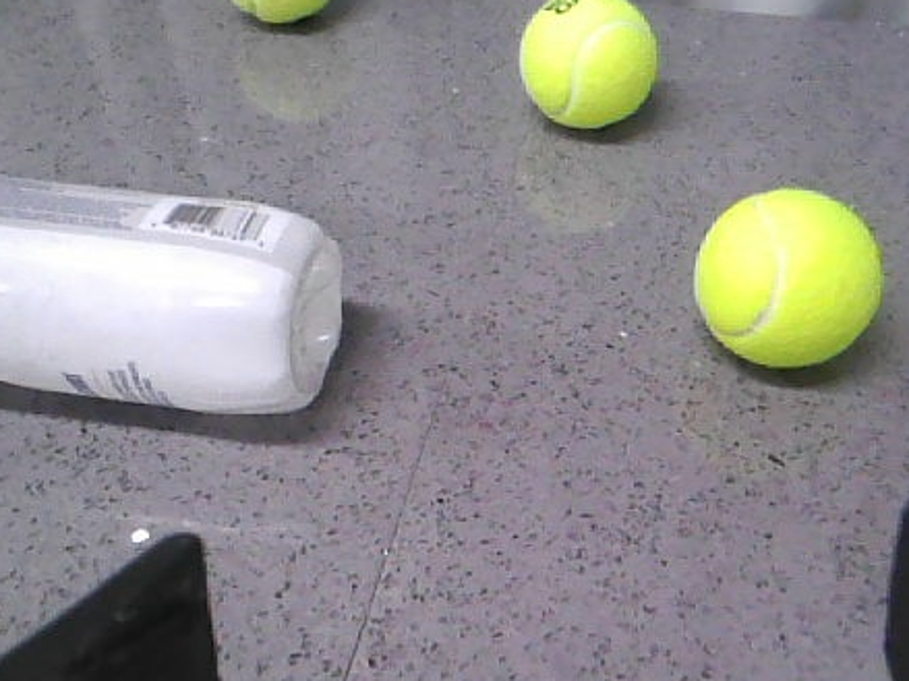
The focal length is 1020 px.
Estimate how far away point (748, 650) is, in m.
0.30
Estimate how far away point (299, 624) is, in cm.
30.5
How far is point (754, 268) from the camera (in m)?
0.36
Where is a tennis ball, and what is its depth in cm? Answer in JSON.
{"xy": [789, 272], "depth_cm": 35.4}
